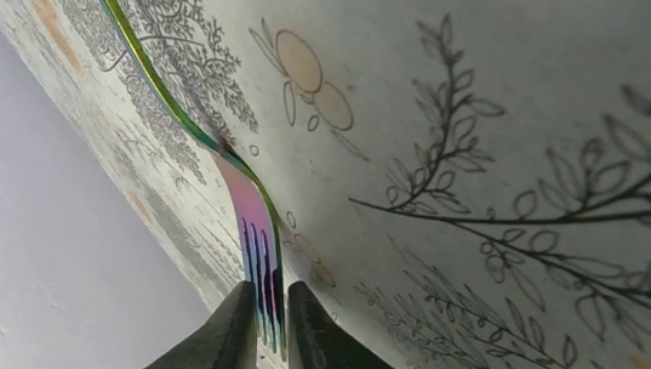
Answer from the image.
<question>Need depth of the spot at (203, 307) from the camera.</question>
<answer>68 cm, roughly.</answer>
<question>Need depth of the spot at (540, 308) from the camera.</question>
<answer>6 cm, roughly.</answer>
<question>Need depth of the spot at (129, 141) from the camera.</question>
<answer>26 cm, roughly.</answer>
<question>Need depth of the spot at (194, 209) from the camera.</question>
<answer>23 cm, roughly.</answer>
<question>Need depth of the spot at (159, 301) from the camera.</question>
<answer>66 cm, roughly.</answer>
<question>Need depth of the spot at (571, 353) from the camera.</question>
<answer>6 cm, roughly.</answer>
